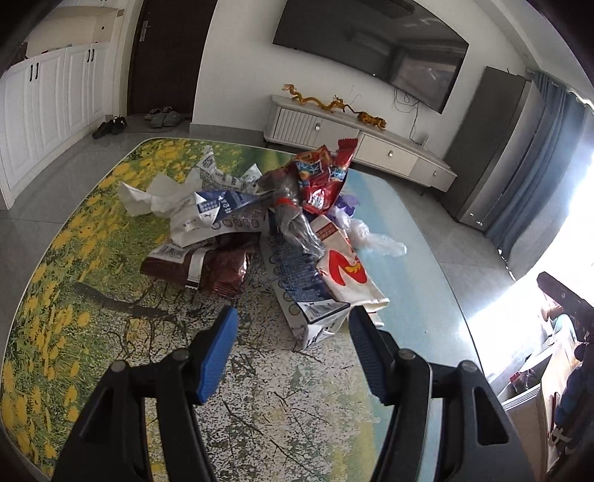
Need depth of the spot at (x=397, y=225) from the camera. 38.0cm
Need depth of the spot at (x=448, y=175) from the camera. 173.7cm
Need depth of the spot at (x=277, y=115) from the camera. 129.4cm
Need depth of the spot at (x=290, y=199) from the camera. 19.3cm
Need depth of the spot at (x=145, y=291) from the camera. 17.8cm
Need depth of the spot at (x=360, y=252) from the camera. 29.8cm
